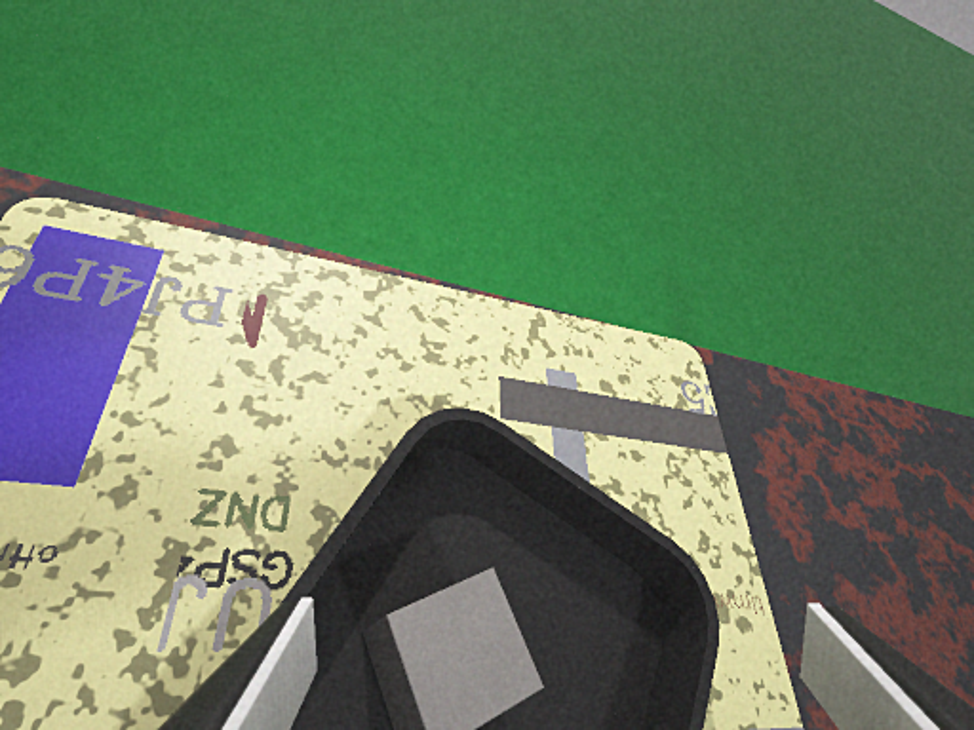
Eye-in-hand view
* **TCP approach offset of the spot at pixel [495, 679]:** 57 mm
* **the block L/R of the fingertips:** left
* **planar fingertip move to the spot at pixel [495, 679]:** 11 mm left; 55 mm down
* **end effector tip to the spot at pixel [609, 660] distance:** 143 mm
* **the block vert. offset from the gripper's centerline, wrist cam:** 48 mm down
